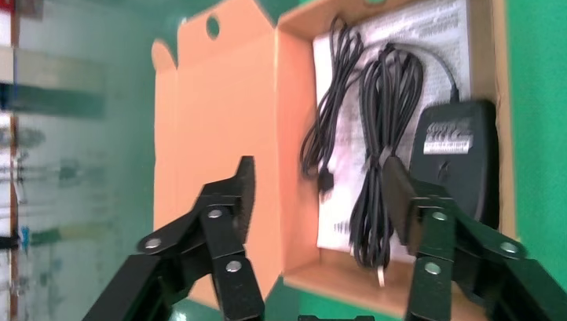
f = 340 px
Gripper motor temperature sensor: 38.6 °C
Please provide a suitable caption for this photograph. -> A robotic gripper is positioned over an open cardboard box containing bundled black cables and a black device.
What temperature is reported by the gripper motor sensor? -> 38.6 °C
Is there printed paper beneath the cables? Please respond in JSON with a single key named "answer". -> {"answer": "yes"}
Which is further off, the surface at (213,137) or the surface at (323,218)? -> the surface at (213,137)
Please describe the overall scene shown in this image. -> An open cardboard box rests on a green surface, with its lid folded out to the left. Inside are bundled black cables, a black object with a white label, and a sheet of printed paper. Two black gripper fingers extend into the view from the lower part of the image.
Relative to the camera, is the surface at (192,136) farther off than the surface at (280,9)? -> yep
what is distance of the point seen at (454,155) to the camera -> roughly 0.22 m
